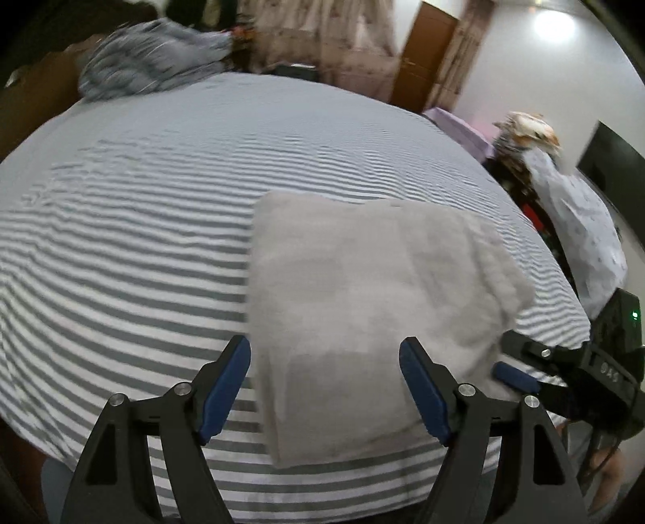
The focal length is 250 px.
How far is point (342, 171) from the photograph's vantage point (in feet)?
1.219

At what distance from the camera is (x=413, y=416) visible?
0.375 feet

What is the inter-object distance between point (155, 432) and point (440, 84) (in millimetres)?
3835

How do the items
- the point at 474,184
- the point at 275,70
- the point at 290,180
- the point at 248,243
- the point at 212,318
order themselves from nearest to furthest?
the point at 212,318
the point at 248,243
the point at 290,180
the point at 474,184
the point at 275,70

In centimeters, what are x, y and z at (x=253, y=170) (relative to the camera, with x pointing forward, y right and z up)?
(31.1, -9.6, 13.9)

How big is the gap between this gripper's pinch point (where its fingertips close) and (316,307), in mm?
22

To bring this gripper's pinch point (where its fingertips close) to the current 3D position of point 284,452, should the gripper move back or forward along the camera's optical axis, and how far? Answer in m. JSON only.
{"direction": "back", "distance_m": 0.023}

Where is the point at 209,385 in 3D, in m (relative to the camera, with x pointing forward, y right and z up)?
(0.072, -0.039, -0.039)

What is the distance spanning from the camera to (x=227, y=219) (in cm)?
23.5

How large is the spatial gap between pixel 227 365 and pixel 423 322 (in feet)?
0.401

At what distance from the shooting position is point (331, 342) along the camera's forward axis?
13.0cm

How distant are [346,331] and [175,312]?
0.126 metres

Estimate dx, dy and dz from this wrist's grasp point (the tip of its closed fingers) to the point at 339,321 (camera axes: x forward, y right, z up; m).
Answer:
(0.011, 0.010, 0.006)

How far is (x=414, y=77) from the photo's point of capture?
7.912ft

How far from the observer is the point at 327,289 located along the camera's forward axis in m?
0.158

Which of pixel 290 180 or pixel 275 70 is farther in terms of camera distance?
pixel 275 70

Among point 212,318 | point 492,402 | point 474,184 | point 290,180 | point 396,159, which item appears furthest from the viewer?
point 474,184

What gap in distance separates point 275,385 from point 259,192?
22.8cm

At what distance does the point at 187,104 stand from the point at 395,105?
325.7cm

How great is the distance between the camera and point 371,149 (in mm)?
487

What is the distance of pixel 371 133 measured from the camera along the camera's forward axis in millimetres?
578

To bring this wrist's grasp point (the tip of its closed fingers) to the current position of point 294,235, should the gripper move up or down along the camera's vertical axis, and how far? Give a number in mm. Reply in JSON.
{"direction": "up", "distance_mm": 62}

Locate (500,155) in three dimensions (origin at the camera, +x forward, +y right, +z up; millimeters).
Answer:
(1466, 1454, 948)

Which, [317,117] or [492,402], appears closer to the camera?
[492,402]

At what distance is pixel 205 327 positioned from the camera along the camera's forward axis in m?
0.162

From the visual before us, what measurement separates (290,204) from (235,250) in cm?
6.5

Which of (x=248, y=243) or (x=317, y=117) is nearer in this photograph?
(x=248, y=243)
